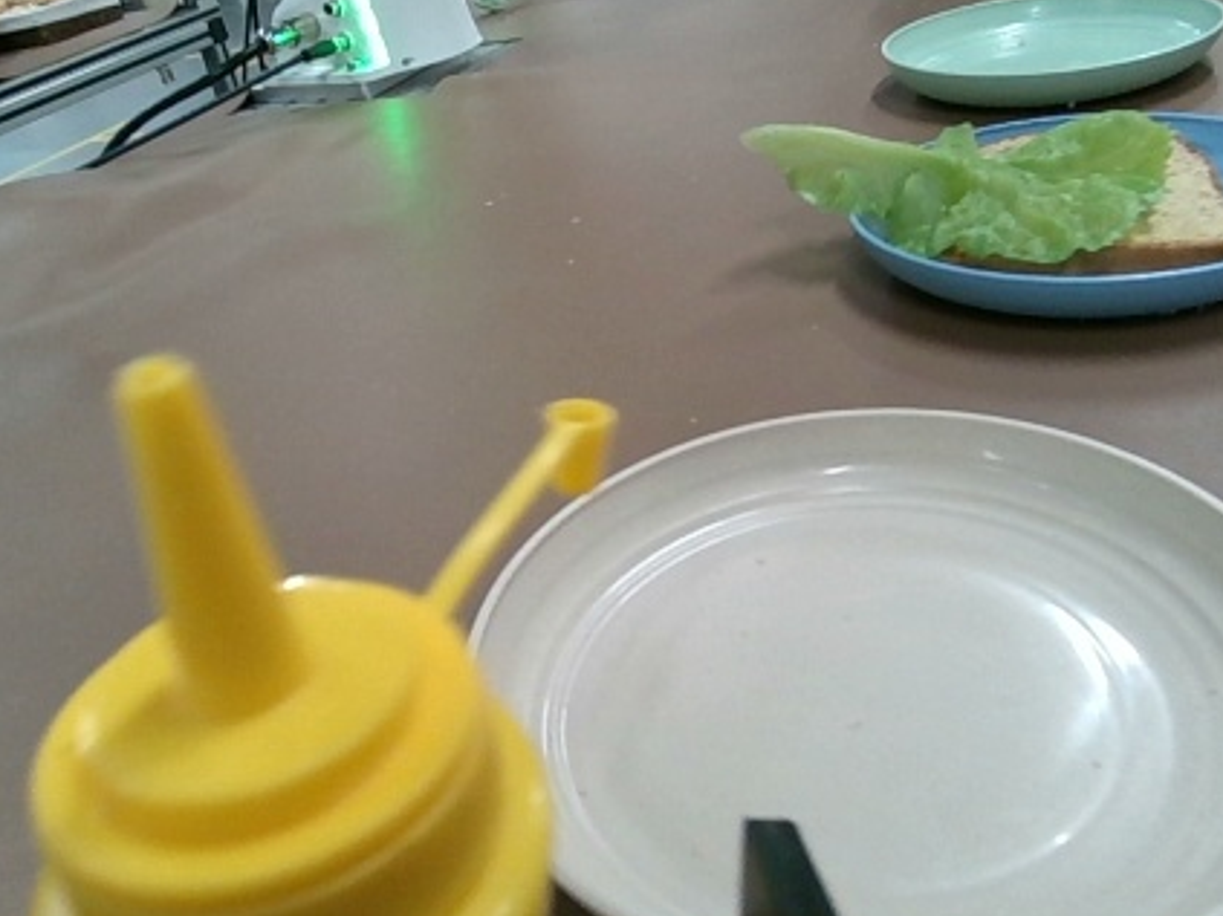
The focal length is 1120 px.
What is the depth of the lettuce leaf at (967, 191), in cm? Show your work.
True size: about 14.2 cm
Edges: (801, 198), (1160, 183)
Apparent size = sqrt((1160 - 801)^2 + (198 - 183)^2) = 359 px
Distance = focal length * true size / apparent size = 1120 * 14.2 / 359 = 44.3 cm
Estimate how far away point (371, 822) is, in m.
0.10
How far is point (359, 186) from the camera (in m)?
0.75
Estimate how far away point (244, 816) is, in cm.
9.8
